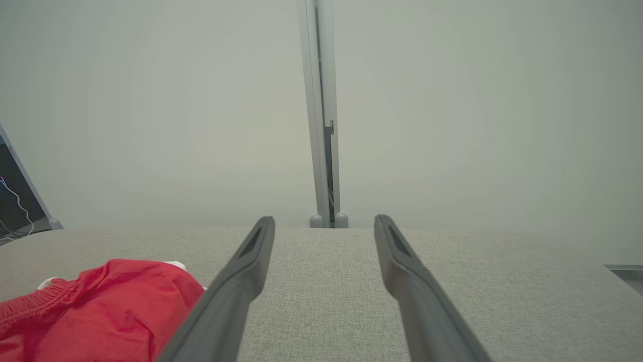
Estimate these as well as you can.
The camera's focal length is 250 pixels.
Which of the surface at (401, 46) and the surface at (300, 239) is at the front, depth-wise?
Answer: the surface at (300, 239)
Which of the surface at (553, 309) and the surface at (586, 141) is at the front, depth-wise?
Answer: the surface at (553, 309)
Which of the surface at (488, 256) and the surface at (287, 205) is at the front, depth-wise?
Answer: the surface at (488, 256)
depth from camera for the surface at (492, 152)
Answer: about 59.6 centimetres
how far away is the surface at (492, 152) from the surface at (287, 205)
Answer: about 55.0 centimetres
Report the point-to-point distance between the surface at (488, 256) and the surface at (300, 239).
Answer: about 26.3 centimetres
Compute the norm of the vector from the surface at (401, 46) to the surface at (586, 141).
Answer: about 49.3 centimetres
